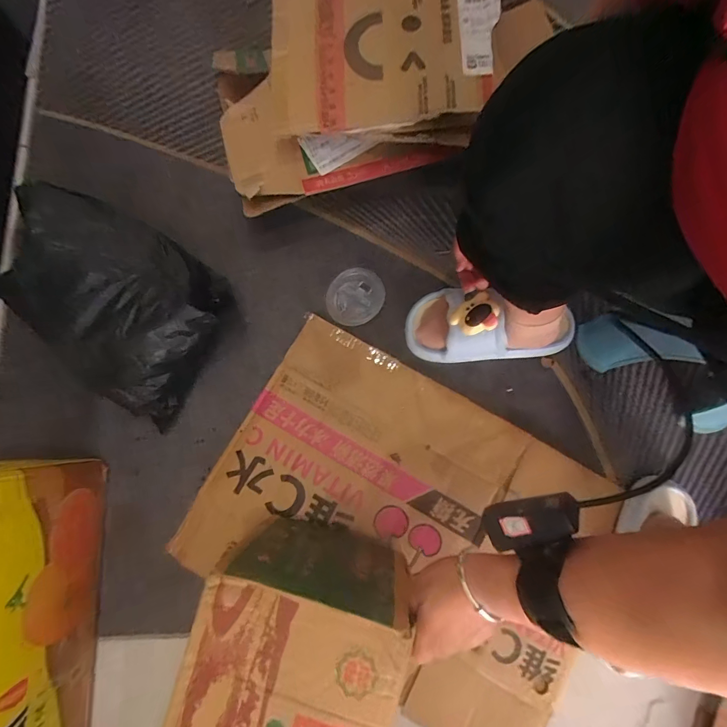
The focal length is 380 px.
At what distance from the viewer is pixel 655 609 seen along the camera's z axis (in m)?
0.208

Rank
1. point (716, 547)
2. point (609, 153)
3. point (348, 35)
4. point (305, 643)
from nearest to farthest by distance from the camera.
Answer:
point (716, 547), point (609, 153), point (305, 643), point (348, 35)

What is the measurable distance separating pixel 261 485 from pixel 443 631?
1.012 feet

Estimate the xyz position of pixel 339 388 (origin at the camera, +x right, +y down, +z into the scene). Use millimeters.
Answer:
(-37, 39, 577)

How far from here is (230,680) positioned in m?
0.323

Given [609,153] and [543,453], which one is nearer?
[609,153]

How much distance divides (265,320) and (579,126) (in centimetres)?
45.4

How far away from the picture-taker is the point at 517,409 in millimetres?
586

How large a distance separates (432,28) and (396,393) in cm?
49.1

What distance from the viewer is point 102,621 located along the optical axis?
521 millimetres

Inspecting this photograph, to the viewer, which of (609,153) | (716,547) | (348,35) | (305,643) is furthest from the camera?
(348,35)

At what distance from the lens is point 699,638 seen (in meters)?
0.191

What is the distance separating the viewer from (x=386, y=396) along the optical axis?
578mm

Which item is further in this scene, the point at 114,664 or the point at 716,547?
the point at 114,664

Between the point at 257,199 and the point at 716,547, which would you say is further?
the point at 257,199

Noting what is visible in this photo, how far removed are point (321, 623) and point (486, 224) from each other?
377mm

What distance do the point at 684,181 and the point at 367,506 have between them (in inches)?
18.87

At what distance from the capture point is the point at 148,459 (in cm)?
56.4

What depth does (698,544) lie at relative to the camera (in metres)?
0.215

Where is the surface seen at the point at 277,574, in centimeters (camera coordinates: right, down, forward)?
(-8.2, 20.1, 35.8)

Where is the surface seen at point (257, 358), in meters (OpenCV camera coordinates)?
(-0.165, -0.008, 0.583)

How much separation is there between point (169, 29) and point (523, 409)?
3.185 ft

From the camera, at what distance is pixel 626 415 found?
58.2cm
